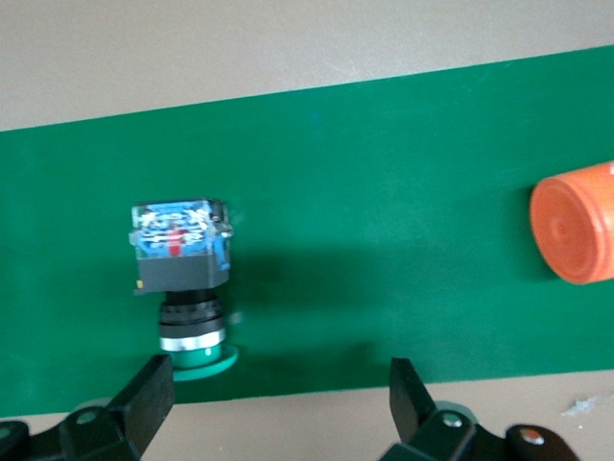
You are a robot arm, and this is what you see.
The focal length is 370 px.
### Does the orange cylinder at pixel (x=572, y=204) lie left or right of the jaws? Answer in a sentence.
It's right for the orange cylinder at pixel (x=572, y=204).

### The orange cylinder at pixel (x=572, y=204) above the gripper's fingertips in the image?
Yes.

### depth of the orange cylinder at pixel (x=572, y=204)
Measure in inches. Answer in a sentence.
It's about 5.7 inches away.

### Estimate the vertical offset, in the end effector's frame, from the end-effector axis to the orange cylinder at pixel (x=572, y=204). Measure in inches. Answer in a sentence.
Offset is 2.9 inches up.

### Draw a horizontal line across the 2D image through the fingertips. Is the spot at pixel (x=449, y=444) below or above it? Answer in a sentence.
The spot at pixel (x=449, y=444) appears below the fingertips in the 2D image.

